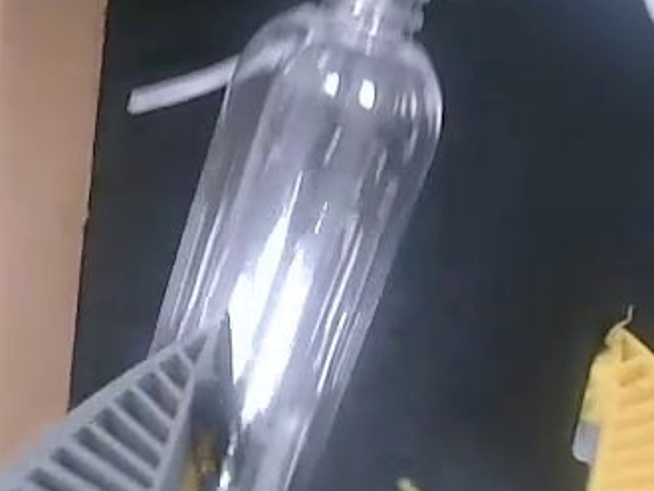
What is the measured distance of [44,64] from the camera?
0.548 ft

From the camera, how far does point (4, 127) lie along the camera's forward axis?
0.500ft

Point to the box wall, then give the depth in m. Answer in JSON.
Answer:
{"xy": [32, 115], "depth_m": 0.165}

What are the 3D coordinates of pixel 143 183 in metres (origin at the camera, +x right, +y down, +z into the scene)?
(-0.044, -0.015, 0.218)

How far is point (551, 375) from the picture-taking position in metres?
0.212

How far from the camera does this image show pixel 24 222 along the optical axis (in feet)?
0.561

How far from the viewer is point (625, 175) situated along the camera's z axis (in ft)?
0.651

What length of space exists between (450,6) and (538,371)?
86mm

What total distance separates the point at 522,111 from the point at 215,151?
0.234 ft

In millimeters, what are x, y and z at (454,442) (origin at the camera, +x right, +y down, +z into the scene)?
(31, 48, 221)

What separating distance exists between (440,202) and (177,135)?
64 millimetres

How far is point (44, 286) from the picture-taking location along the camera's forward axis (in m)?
0.191

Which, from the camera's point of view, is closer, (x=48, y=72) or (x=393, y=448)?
(x=48, y=72)

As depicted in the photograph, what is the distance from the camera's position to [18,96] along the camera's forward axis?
6.13 inches

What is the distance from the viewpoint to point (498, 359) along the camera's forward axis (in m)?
0.213
